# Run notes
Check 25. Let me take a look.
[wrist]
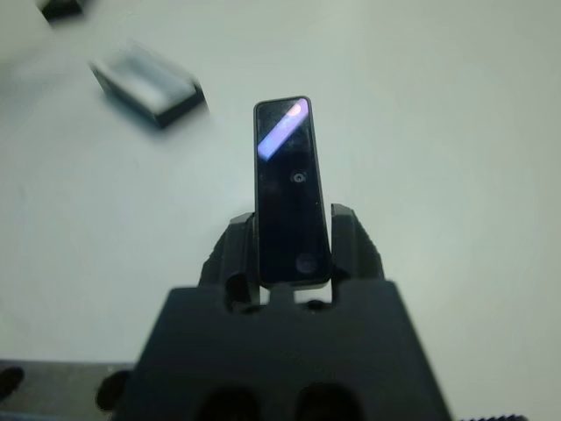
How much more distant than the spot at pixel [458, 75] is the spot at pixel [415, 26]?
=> I'd say 50mm.
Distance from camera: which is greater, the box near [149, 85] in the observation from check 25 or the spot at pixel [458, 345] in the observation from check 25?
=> The box near [149, 85] in the observation from check 25 lies farther out.
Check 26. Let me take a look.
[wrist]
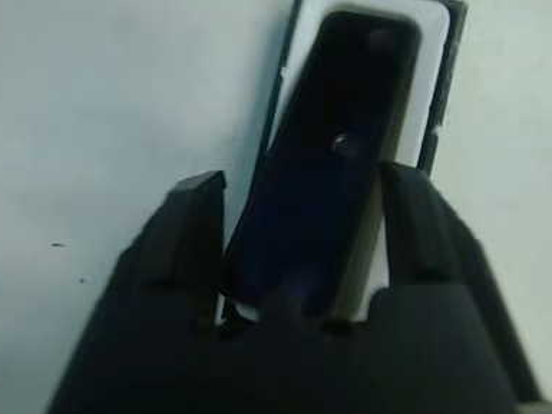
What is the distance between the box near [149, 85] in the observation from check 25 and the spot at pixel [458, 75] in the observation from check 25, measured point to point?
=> approx 289mm
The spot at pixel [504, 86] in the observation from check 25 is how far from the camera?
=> Estimated at 241mm.
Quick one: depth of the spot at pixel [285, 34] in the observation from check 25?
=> Looks like 302mm.
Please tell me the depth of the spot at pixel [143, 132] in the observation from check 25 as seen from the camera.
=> Around 225mm.
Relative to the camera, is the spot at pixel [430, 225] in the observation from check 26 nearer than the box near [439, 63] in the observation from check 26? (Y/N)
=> Y.
